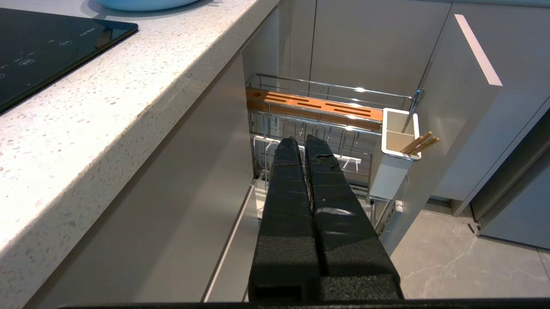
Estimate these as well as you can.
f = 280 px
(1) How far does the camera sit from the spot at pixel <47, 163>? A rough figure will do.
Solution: Around 18 cm.
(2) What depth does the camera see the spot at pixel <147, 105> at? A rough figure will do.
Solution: 22 cm from the camera.
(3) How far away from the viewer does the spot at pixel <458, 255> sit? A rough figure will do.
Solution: The spot at pixel <458, 255> sits about 98 cm away.
